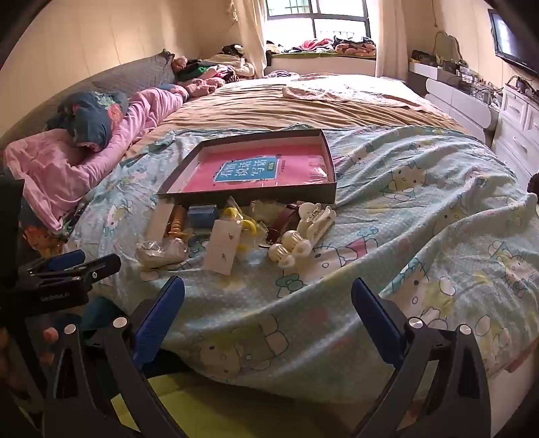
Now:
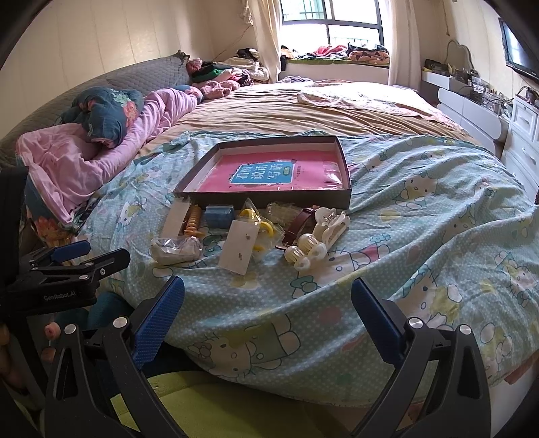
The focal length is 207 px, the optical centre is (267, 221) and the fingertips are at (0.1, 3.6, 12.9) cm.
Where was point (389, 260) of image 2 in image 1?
[377, 255]
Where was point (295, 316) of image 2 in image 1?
[282, 316]
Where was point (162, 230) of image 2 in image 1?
[147, 233]
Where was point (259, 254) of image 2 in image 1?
[243, 254]
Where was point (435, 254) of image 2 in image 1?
[425, 246]
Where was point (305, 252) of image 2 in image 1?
[289, 250]
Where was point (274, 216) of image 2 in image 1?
[257, 213]
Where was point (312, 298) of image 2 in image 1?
[298, 296]
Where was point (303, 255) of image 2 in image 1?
[286, 252]
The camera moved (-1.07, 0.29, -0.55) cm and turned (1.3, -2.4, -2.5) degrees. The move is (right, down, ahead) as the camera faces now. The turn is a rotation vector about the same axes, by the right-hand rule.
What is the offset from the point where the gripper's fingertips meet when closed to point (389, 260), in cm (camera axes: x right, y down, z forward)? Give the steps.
In image 1: (377, 255)
Lens distortion: too large to triangulate
Depth ≈ 20.1 cm
Right of the camera ≈ 13.8 cm
Down from the camera ≈ 4.4 cm
From the fingertips = (right, down, depth) - fingertips = (13.8, 4.4, 20.1) - (0.1, 3.6, 12.9) = (13.7, 0.8, 7.2) cm
Between the fingers? no
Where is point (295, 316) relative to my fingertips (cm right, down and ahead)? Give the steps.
In image 1: (282, 316)
Lens distortion: small
Corrected for the turn = (282, 316) rotated by (-1.3, 2.4, 2.5) degrees = (287, 323)
Shift in x = 287 - 295 = -8 px, too small to triangulate
Depth ≈ 19.7 cm
Right of the camera ≈ 2.9 cm
Down from the camera ≈ 9.8 cm
From the fingertips = (right, down, depth) - fingertips = (2.9, 9.8, 19.7) - (0.1, 3.6, 12.9) = (2.8, 6.2, 6.8) cm
Between the fingers? no
